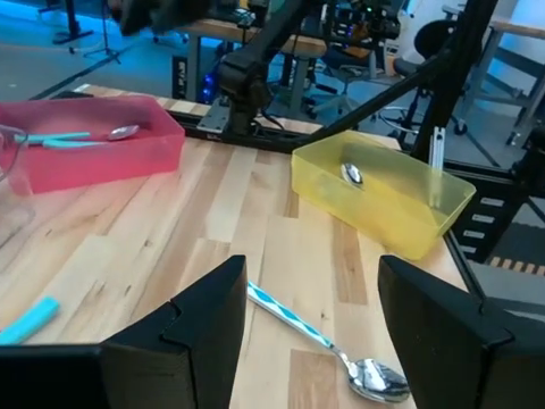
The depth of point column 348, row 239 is 52.9 cm.
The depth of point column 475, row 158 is 298.6 cm.
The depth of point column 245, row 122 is 71.6 cm.
